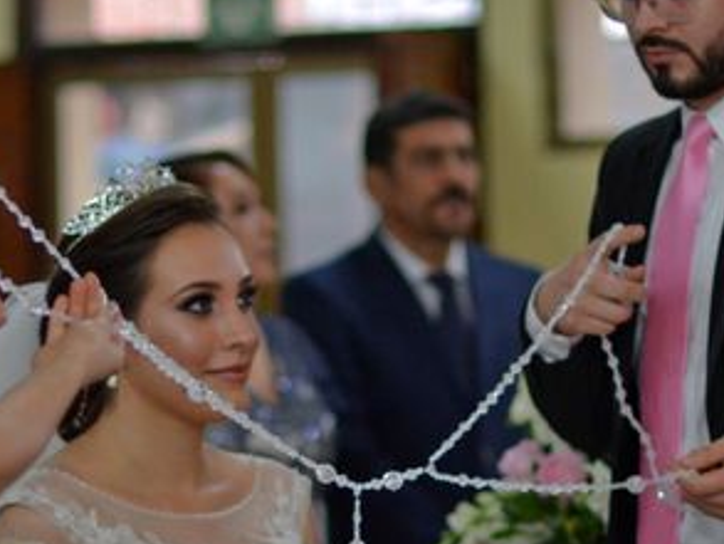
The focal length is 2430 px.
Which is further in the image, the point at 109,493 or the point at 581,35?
the point at 581,35

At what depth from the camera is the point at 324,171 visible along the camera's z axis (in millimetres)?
10070

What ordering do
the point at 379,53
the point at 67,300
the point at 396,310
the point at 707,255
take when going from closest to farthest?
the point at 67,300 < the point at 707,255 < the point at 396,310 < the point at 379,53

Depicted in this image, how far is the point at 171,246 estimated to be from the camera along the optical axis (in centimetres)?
343

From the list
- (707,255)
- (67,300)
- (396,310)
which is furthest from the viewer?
(396,310)

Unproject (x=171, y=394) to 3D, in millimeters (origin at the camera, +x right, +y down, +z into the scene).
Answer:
(-267, 172, 3395)

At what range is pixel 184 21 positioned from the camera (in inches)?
406

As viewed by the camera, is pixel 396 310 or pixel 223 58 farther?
pixel 223 58

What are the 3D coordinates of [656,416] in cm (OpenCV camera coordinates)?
(38, 19, 313)

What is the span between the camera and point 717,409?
3006mm

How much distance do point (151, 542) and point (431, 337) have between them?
88.0 inches

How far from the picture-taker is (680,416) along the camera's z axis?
307 cm

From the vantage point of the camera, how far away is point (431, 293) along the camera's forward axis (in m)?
5.62

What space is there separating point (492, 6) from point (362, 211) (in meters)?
0.99

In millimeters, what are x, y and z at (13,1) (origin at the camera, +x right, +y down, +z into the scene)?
(-1487, -1157, 10328)

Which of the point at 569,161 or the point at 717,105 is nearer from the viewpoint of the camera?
the point at 717,105

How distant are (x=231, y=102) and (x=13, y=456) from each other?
8.04 metres

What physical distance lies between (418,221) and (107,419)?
2298mm

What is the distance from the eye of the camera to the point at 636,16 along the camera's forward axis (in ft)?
10.2

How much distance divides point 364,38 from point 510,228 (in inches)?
38.4

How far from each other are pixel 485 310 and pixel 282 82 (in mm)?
4565

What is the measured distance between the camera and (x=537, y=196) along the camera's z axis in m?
9.86

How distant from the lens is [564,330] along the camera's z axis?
10.3ft
